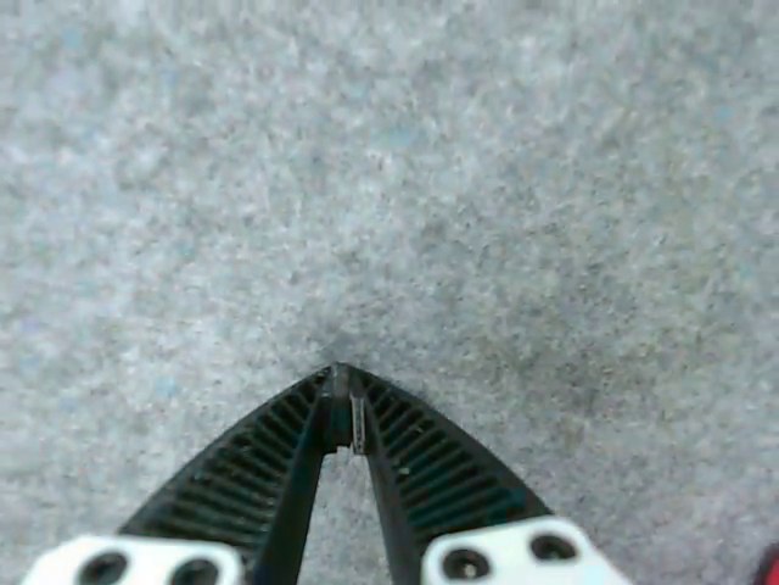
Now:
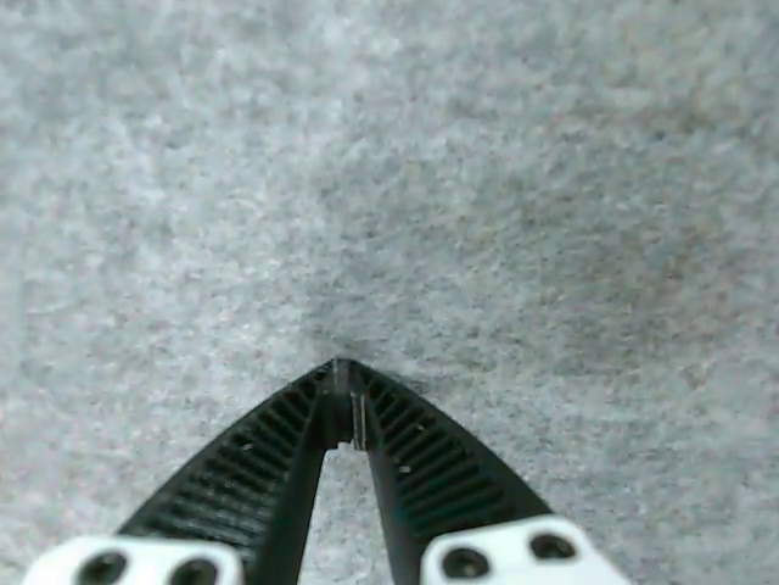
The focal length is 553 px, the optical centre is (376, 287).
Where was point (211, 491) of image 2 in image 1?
on the gripper
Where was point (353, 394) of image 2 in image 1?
moved
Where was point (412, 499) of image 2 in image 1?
on the gripper
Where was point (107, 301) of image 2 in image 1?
out of view
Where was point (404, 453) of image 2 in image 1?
on the gripper
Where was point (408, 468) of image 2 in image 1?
on the gripper
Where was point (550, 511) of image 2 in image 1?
on the gripper
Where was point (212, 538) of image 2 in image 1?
on the gripper
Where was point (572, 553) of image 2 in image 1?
on the gripper
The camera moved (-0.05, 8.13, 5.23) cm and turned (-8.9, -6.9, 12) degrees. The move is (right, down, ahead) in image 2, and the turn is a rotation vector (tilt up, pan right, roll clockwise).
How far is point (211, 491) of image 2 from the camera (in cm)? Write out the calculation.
Match in image 1: it moves with the camera, so can't triangulate
Estimated depth ~ 8.7 cm
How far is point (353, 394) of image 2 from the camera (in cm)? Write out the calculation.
Match in image 1: it moved, so can't triangulate
Estimated depth ~ 11.1 cm
